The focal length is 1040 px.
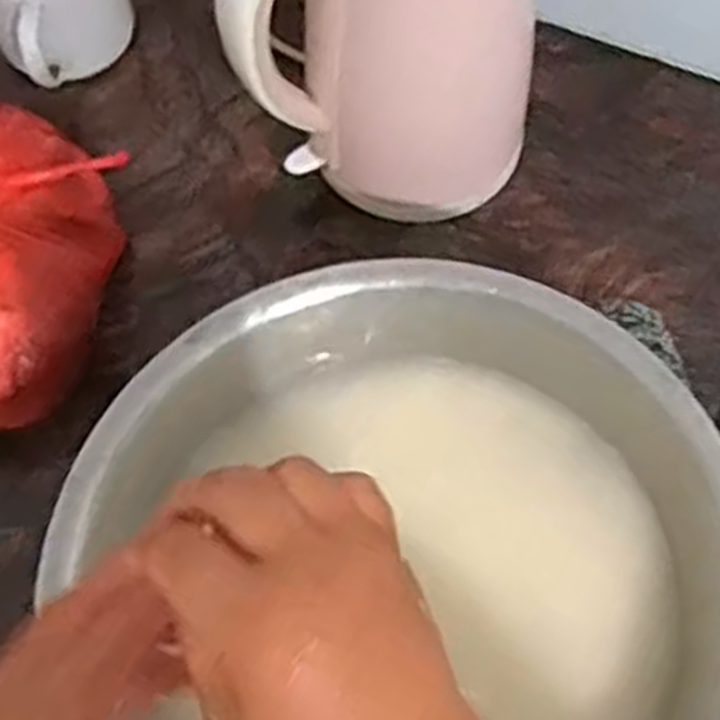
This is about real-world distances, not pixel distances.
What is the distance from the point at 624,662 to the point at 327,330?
25.5 cm

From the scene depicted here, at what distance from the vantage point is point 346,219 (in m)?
0.751

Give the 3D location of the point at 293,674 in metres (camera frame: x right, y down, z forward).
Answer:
(-0.020, 0.096, 0.313)

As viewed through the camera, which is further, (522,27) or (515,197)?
(515,197)

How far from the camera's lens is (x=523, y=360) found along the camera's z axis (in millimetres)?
601

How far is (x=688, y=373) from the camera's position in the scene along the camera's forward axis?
0.680 m

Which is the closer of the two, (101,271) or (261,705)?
(261,705)

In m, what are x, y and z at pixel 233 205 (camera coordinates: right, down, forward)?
(-0.086, -0.106, 0.744)

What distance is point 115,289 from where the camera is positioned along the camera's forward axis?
2.344ft

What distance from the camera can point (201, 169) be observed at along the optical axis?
0.756 meters

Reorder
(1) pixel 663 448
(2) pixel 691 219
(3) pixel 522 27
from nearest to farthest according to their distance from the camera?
1. (1) pixel 663 448
2. (3) pixel 522 27
3. (2) pixel 691 219

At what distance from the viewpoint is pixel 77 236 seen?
677mm

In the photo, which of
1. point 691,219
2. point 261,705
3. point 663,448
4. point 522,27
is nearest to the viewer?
point 261,705

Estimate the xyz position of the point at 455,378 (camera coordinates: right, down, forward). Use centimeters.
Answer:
(5.8, 1.1, 62.1)

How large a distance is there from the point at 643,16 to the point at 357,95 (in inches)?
10.10

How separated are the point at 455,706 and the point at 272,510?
88 mm

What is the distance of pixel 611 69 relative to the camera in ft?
2.546

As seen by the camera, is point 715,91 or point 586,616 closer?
point 586,616

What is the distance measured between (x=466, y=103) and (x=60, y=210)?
0.261 m

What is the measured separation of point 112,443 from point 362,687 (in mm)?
274

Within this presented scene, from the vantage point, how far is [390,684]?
32.5cm

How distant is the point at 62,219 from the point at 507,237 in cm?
29.1

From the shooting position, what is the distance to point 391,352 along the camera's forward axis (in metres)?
0.625
